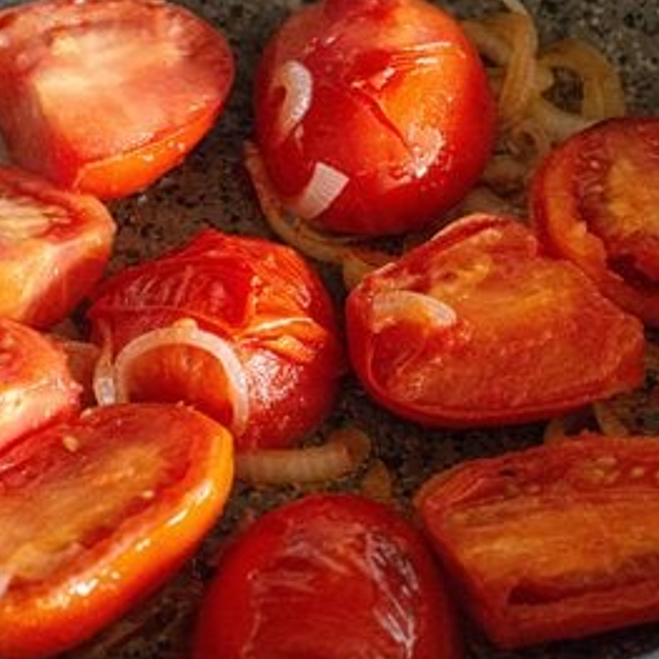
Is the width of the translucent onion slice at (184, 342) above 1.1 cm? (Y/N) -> Y
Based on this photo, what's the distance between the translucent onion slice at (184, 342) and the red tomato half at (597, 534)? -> 8.7 cm
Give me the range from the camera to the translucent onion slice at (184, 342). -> 52.1 cm
